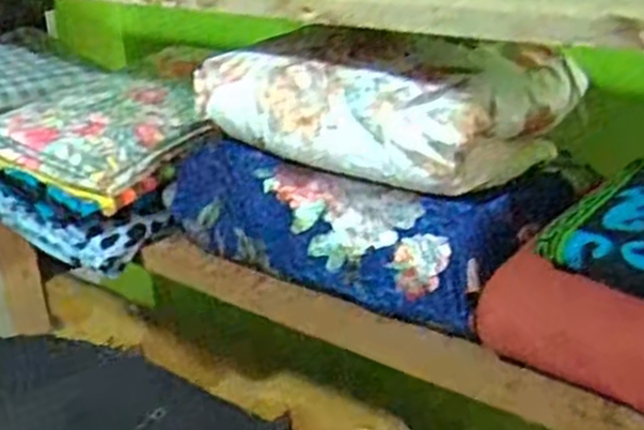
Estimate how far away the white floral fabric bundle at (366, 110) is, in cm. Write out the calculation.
Edges: (194, 76), (574, 110)
Real span ≈ 30.0 cm
Span in the image = √((574 − 194)² + (110 − 76)²) = 382 px
Focal length ≈ 840 px
Depth = focal length × real span / span in the image = 840 × 30.0 / 382 = 66.0 cm
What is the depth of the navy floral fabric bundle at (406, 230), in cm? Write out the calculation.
Edges: (180, 161), (593, 186)
Real span ≈ 32.8 cm
Span in the image = √((593 − 180)² + (186 − 161)²) = 414 px
Depth = focal length × real span / span in the image = 840 × 32.8 / 414 = 66.6 cm
